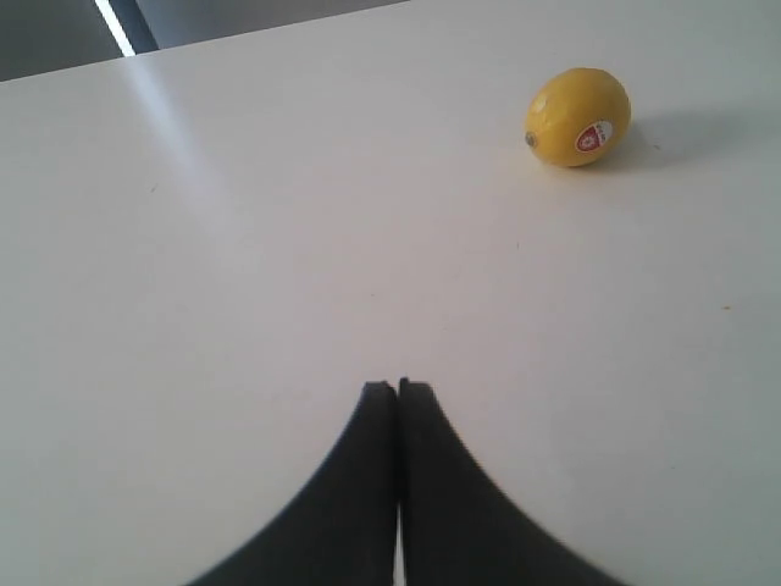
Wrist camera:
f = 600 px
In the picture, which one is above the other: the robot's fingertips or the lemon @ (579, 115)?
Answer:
The lemon @ (579, 115) appears above the robot's fingertips in the picture.
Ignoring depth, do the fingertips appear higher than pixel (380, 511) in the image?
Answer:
Yes.
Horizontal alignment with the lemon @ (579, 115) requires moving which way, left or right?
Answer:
Pretty sure it's right.
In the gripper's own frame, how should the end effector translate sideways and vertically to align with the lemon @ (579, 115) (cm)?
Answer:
It's 10.6 cm to the right and 3.2 cm up in the gripper's frame.
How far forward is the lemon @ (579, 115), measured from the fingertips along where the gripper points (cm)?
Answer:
Something like 25.1 cm.
